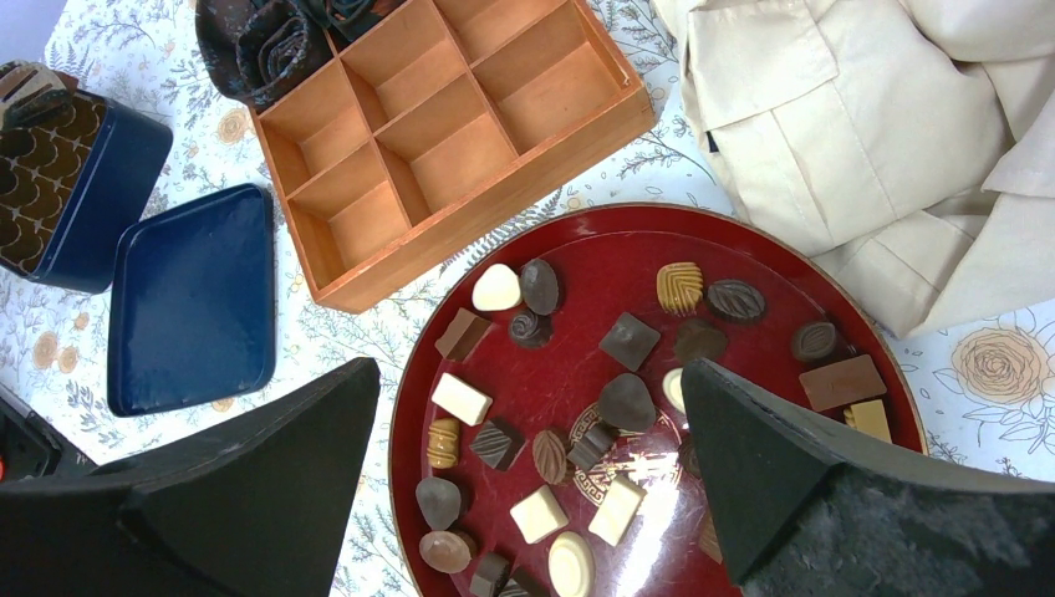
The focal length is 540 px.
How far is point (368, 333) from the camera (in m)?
0.408
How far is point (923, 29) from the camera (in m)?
0.270
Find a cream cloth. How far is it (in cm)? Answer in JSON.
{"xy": [862, 133], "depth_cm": 28.1}
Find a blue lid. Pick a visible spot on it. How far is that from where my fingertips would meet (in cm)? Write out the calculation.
Where the fingertips would meet: at (529, 371), depth ≈ 14.9 cm
Blue lid: at (192, 307), depth ≈ 47.6 cm
Forward = object depth − fingertip depth = 47.6 − 14.9 = 32.7 cm
Right of the fingertips ≈ -30.3 cm
Down from the fingertips ≈ -1.5 cm
Straight-line distance = √(forward² + right² + down²) = √(32.7² + (-30.3)² + (-1.5)²) = 44.6 cm
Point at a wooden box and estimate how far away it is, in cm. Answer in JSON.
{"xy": [482, 98], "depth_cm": 36.2}
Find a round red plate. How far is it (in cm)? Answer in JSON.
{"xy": [606, 245], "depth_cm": 34.9}
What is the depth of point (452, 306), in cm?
36.2
